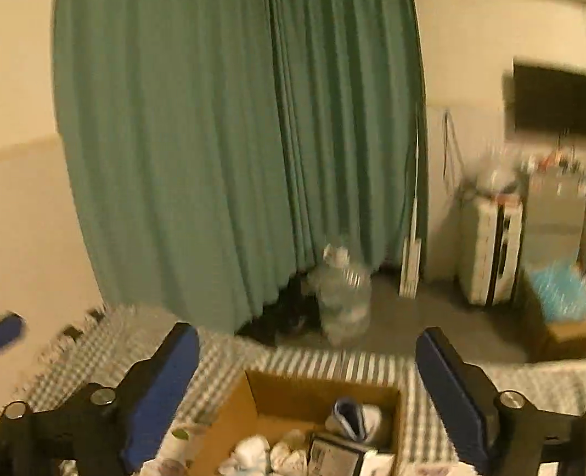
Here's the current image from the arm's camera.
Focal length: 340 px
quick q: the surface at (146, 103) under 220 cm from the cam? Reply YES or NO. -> YES
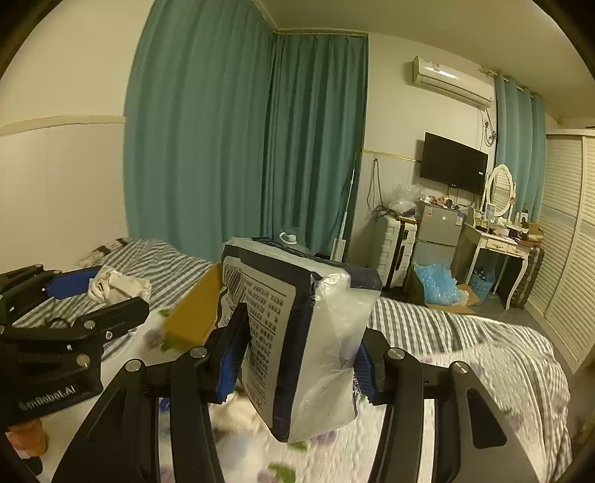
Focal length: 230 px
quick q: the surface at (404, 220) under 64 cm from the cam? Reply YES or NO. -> NO
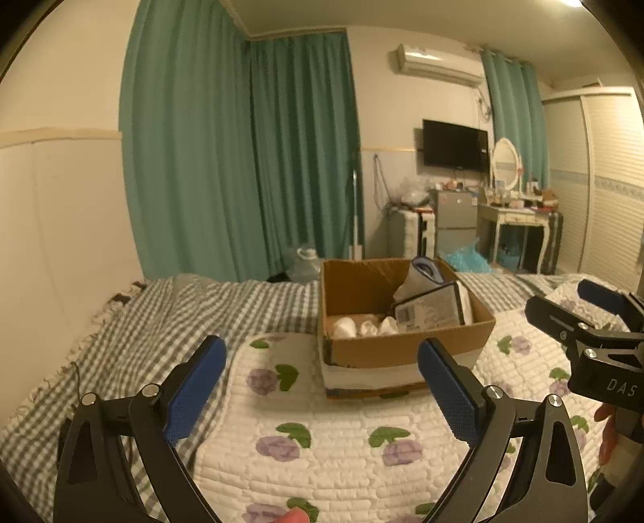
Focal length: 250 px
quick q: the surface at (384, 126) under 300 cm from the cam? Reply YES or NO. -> YES
